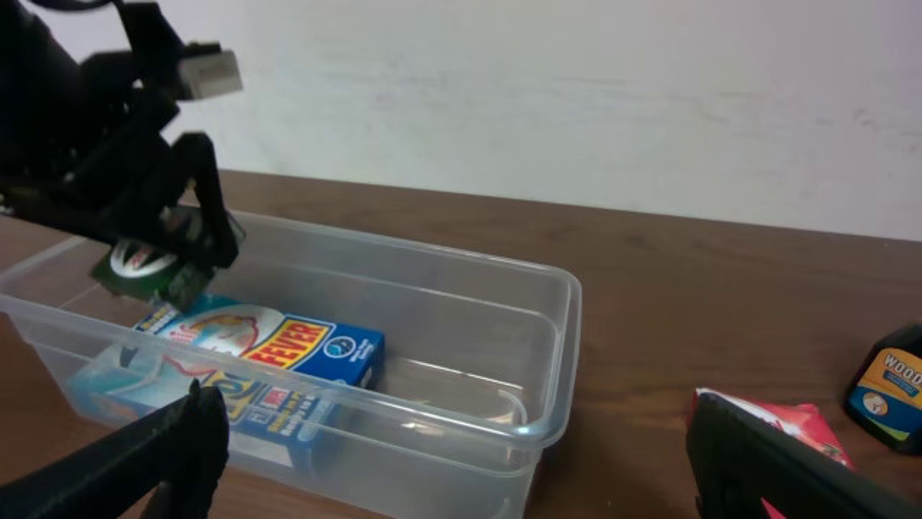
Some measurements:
Operator: For the longest reach from an image edge to the small bottle located at (885, 389), should the arm enter from the left or right edge?
Robot: left
Operator: The small bottle located at (885, 389) sits toward which compass direction, east or west, if this photo was taken with the camera level and looking south?
Robot: west
